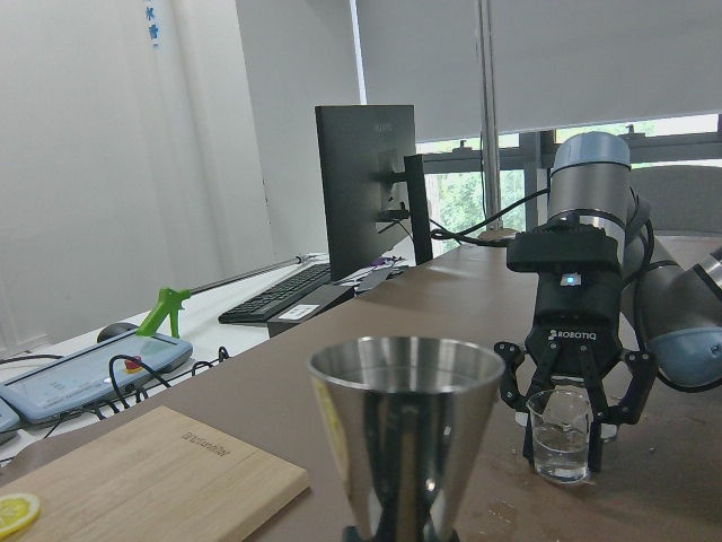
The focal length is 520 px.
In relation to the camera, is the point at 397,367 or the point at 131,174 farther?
the point at 131,174

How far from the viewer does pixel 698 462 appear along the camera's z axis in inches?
17.09

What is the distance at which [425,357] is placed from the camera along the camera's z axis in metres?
0.16

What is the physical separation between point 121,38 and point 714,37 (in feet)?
8.47

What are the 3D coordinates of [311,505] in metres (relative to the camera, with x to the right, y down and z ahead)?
(-0.042, 0.194, 0.440)

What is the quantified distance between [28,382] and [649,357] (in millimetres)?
1008

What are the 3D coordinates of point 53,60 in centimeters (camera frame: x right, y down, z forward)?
(-136.8, -94.9, 232.0)

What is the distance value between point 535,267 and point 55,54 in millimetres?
2606

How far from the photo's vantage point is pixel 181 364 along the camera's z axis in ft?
3.30

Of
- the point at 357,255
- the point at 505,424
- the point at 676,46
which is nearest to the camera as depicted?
the point at 505,424

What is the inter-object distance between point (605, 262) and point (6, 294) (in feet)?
8.25

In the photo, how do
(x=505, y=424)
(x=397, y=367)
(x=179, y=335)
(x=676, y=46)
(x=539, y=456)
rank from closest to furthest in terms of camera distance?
1. (x=397, y=367)
2. (x=539, y=456)
3. (x=505, y=424)
4. (x=179, y=335)
5. (x=676, y=46)

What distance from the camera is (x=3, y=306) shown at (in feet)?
7.36

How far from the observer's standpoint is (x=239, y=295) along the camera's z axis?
4.716 feet

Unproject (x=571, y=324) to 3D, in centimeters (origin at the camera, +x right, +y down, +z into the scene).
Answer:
(17.8, 4.3, 44.4)

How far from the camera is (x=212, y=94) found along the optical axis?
2.42m

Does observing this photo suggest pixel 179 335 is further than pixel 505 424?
Yes

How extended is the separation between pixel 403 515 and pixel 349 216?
2.973ft

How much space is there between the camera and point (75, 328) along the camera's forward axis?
2.49 metres

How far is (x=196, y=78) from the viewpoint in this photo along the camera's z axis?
8.023ft

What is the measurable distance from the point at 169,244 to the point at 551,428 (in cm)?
269.6

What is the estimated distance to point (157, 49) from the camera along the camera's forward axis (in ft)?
7.76

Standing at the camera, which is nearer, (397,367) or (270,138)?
(397,367)
